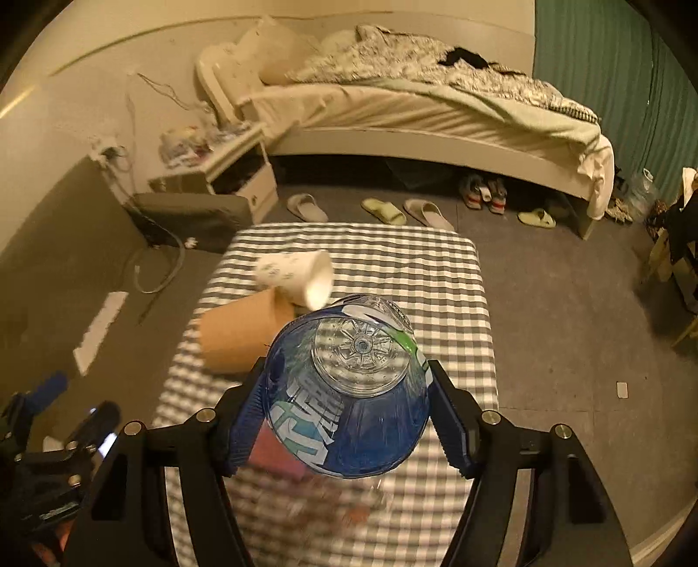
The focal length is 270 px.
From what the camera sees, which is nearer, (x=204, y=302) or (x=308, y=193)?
(x=204, y=302)

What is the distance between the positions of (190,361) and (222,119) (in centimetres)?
133.1

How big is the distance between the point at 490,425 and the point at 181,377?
1.102ft

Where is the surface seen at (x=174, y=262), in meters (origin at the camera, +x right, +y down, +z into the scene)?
(-0.541, -0.093, 0.708)

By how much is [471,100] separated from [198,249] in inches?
46.22

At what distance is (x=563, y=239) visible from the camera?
3.505 ft

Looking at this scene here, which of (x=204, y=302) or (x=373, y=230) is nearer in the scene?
(x=204, y=302)

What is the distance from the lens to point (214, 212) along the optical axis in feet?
2.101

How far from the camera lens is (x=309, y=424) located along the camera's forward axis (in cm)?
8.7

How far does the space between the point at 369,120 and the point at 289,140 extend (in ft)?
1.340

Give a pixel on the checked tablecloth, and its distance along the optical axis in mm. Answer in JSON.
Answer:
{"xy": [454, 306], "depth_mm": 315}

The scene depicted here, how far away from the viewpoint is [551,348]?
0.752m

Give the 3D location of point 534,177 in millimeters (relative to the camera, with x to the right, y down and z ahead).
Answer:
(866, -536, 949)

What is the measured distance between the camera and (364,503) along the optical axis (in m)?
0.193

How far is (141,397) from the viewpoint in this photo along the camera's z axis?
0.460 m

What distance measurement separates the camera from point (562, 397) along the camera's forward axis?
63.9cm

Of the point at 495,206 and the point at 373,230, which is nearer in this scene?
the point at 373,230

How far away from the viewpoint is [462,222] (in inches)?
46.11
